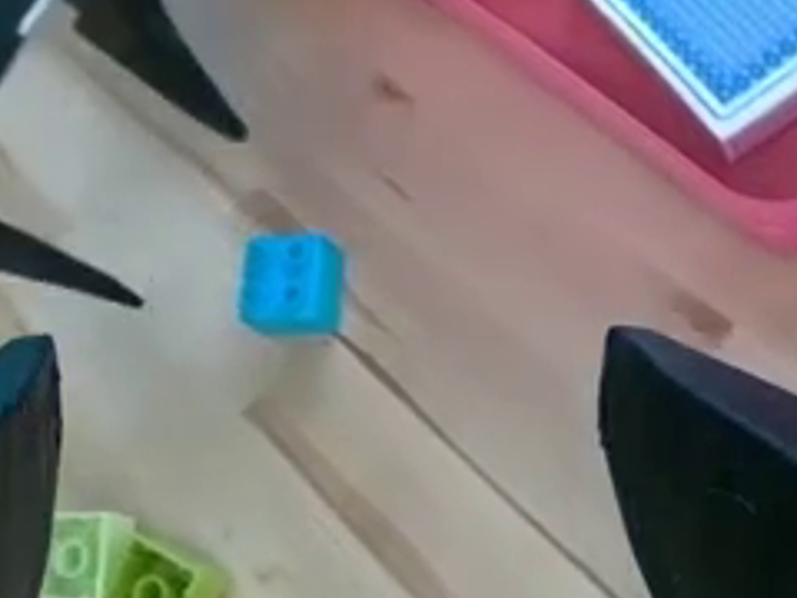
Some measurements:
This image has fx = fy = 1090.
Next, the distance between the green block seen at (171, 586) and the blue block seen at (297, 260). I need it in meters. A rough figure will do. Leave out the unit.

0.12

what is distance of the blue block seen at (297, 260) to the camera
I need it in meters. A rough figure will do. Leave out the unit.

0.39

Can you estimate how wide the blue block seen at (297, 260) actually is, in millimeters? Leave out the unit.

36

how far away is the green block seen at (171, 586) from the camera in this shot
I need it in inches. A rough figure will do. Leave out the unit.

15

